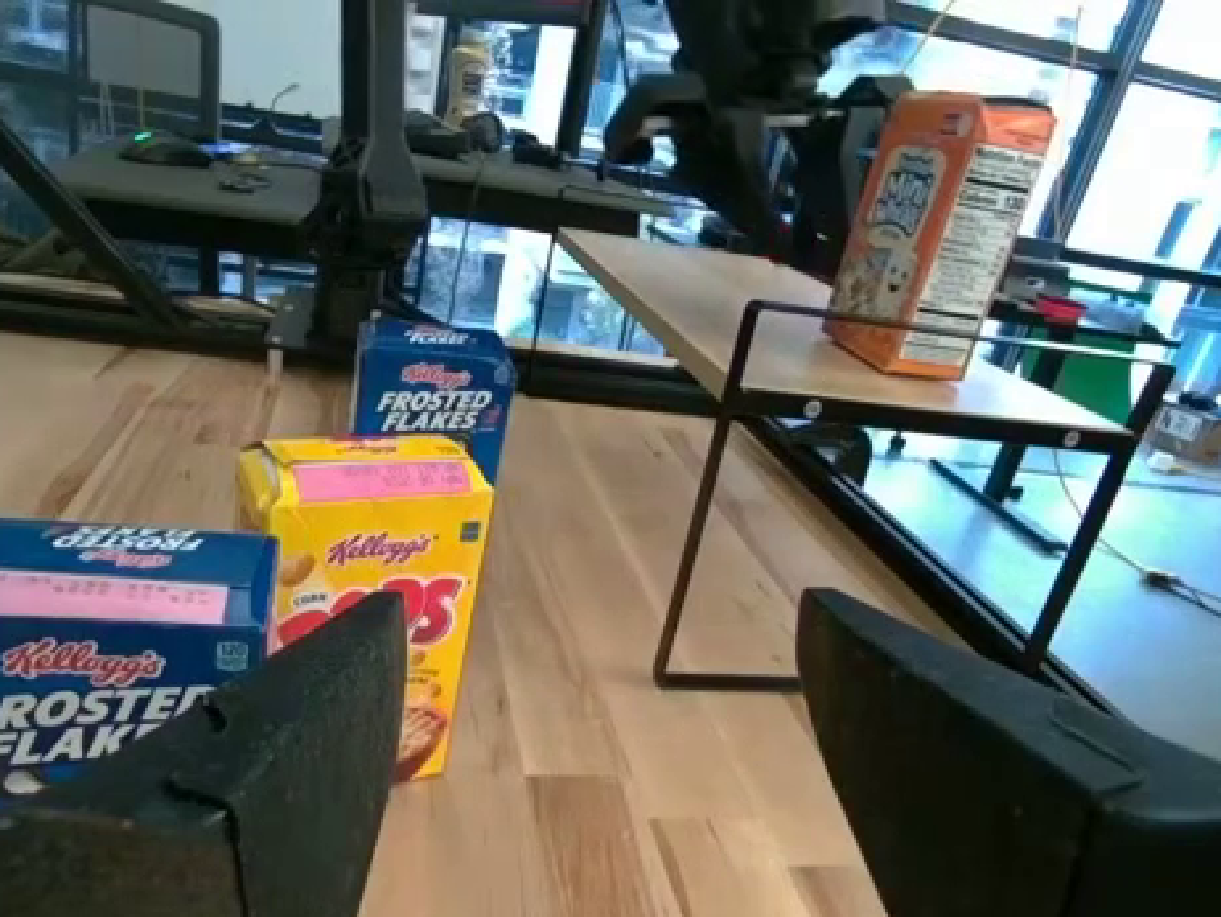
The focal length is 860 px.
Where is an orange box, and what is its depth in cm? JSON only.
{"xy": [965, 144], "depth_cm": 36.5}
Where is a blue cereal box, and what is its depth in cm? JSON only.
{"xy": [77, 624], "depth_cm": 17.8}
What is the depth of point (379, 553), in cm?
26.4
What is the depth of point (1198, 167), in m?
3.951
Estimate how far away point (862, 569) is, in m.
0.552
